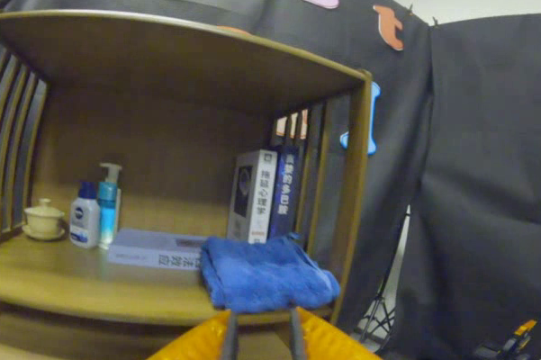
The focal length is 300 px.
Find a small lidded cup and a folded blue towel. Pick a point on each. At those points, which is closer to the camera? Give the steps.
Small lidded cup: pixel (44, 219), depth ≈ 43.2 cm
Folded blue towel: pixel (267, 274), depth ≈ 35.8 cm
Depths: 35.8 < 43.2
Answer: folded blue towel
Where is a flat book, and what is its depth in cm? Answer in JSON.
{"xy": [157, 247], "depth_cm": 48.1}
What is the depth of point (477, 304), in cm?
82.9
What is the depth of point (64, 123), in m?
0.51
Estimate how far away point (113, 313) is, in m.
0.28
